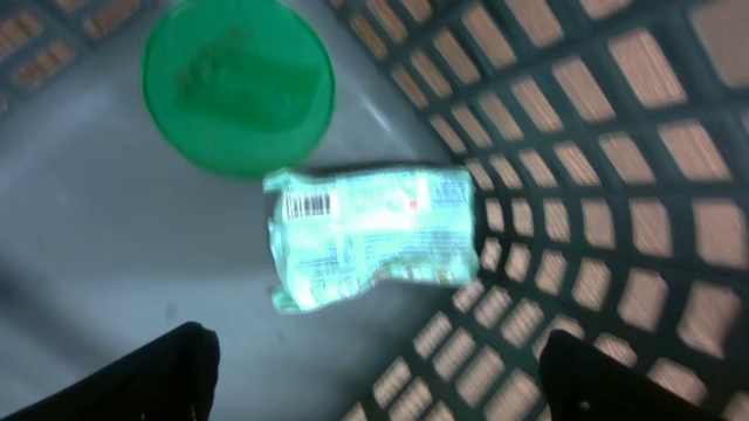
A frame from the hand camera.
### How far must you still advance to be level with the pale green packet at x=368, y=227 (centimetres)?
Roughly 11.6 centimetres.

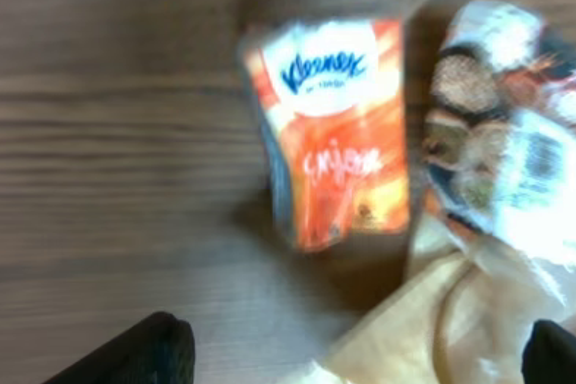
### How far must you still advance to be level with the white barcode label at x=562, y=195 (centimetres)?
Roughly 5.2 centimetres.

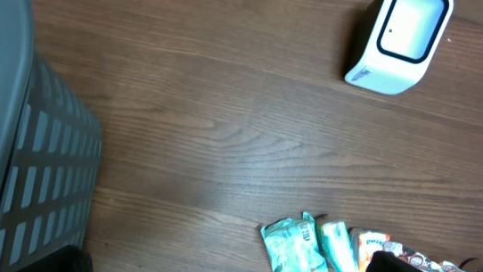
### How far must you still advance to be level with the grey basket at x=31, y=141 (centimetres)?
Roughly 8.8 centimetres.

